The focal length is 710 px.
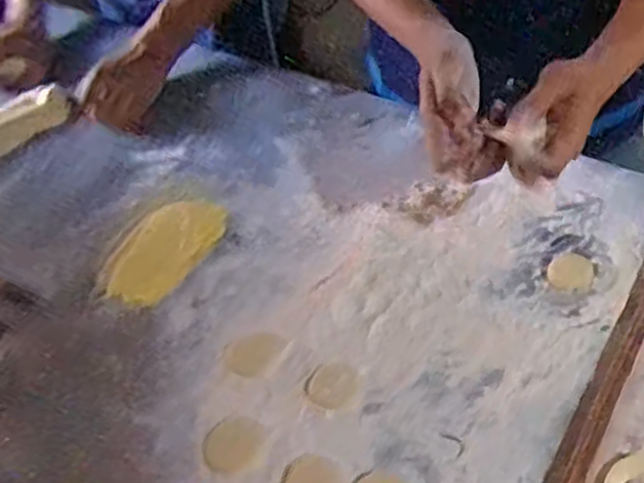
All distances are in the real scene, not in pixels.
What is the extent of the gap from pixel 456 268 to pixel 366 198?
0.146m

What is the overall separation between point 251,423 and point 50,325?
25.7 cm

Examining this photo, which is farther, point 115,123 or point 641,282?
point 115,123

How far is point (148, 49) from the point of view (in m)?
1.042

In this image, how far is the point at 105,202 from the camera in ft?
3.007

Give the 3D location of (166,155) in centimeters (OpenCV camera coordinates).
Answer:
(-17.9, -10.0, 93.2)

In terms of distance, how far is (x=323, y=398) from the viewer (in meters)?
0.665

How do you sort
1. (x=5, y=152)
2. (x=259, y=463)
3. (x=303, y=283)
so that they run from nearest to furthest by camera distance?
(x=259, y=463)
(x=303, y=283)
(x=5, y=152)

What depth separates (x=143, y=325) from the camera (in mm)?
781

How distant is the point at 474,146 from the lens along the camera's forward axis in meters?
0.639

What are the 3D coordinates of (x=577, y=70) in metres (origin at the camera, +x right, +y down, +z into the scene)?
(0.231, -0.154, 0.626)

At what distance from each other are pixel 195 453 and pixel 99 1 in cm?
77.4

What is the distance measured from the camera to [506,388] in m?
0.634

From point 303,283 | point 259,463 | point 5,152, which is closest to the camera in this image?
point 259,463

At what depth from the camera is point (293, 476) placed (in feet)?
2.045

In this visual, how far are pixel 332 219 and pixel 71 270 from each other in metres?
0.292

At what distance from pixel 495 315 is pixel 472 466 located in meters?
0.162

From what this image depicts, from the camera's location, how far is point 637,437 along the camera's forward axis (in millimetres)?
528

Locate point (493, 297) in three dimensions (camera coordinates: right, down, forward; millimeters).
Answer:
(177, 58, 708)

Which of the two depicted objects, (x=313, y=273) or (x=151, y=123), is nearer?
(x=313, y=273)

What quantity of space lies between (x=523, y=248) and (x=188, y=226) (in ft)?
1.234

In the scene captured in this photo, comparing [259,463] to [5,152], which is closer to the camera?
[259,463]

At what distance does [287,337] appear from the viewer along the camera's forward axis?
28.34 inches
